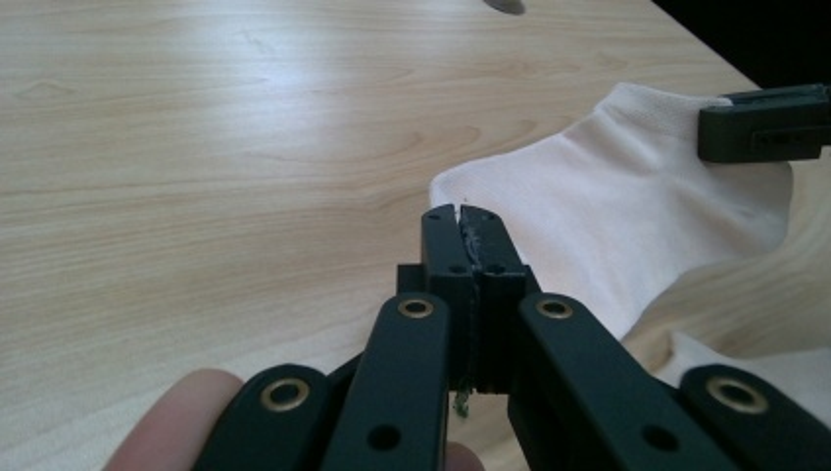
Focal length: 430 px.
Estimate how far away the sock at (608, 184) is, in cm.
18.0
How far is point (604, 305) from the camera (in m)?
0.158
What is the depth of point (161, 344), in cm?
14.7
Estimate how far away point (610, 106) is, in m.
0.188
